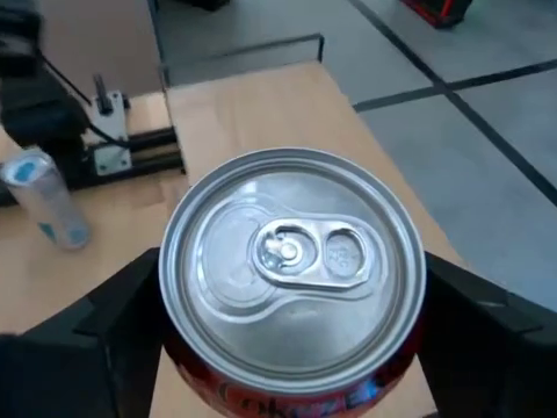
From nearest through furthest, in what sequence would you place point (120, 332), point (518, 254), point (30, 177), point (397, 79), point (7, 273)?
point (120, 332), point (30, 177), point (7, 273), point (518, 254), point (397, 79)

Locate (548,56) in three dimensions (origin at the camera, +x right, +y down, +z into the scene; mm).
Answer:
(1662, -945, 2481)

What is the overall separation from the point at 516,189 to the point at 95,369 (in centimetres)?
197.0

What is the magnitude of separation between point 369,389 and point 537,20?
3481 millimetres

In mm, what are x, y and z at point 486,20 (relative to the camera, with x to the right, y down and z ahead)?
(1445, -1316, 2754)

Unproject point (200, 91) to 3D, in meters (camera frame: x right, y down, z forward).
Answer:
(-0.095, -0.142, 0.448)

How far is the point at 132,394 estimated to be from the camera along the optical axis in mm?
77

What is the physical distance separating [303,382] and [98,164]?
539 mm

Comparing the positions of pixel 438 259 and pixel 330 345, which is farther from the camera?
pixel 438 259

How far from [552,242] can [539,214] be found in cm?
13.8

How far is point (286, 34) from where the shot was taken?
2592mm

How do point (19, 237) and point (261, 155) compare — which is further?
point (19, 237)

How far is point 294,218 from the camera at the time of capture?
0.09 metres

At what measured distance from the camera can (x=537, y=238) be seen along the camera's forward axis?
1554 millimetres

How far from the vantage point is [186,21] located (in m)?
2.67

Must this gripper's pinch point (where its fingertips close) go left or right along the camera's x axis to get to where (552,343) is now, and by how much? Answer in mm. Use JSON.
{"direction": "right", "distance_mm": 42}

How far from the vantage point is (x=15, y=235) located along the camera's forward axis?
485mm

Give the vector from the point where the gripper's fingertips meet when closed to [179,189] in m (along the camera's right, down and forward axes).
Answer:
(-0.146, -0.046, 0.434)

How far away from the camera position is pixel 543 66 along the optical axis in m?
2.42

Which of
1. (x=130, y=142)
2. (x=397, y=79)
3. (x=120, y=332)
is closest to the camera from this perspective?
(x=120, y=332)

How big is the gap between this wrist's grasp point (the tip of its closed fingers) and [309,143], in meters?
0.30

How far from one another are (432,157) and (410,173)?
0.17 m

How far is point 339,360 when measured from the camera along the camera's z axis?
0.07m

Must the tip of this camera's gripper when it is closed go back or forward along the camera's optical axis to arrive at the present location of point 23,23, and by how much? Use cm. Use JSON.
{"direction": "forward", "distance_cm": 11.6}

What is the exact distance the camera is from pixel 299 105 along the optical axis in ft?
1.42

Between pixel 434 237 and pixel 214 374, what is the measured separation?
11.57 inches

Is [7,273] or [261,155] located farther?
[7,273]
